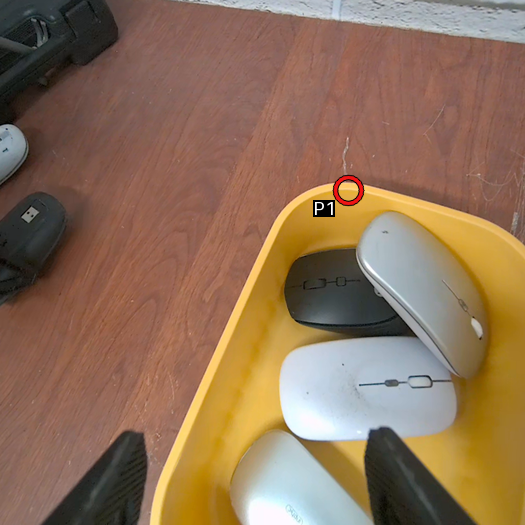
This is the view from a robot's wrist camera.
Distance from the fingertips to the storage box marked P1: 7 inches.
